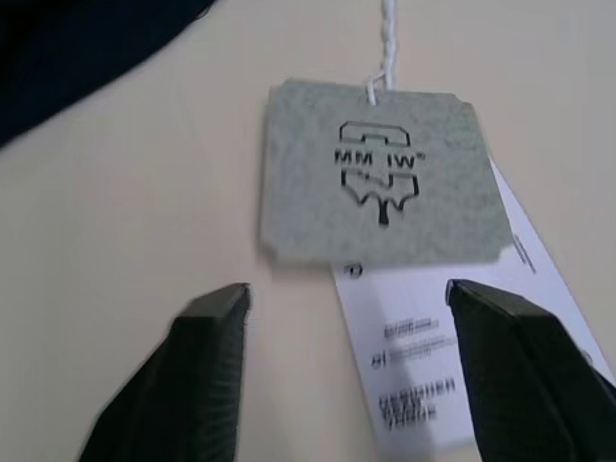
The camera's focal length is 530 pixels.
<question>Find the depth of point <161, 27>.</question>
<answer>21.1 cm or so.</answer>
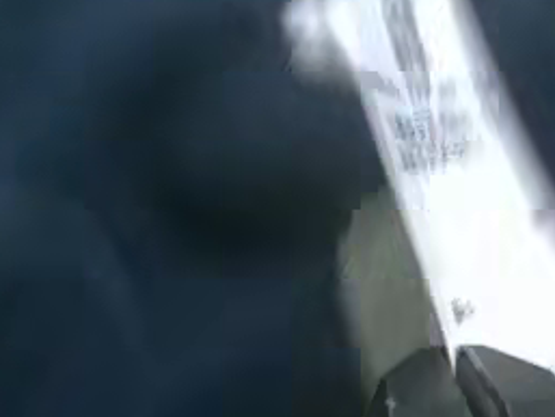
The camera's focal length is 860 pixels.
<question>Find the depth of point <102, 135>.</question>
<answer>12.2 cm or so.</answer>
